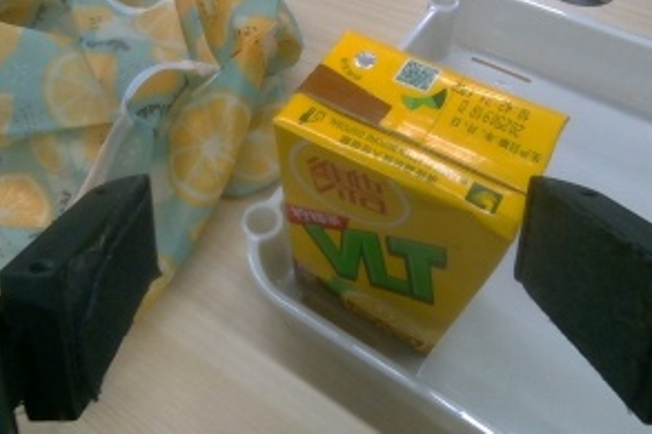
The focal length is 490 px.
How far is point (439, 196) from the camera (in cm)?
11.0
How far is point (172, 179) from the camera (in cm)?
20.8
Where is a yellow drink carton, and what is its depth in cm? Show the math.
Pixel: (399, 201)
Edges: (275, 124), (510, 242)
Size in pixels = √((510 - 275)² + (242 - 124)²) = 263 px
Physical size ≈ 6.1 cm
Depth = focal length × physical size / size in pixels = 490 × 6.1 / 263 = 11.4 cm
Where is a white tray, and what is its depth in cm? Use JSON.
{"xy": [641, 101], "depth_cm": 25.0}
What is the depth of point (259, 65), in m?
0.21
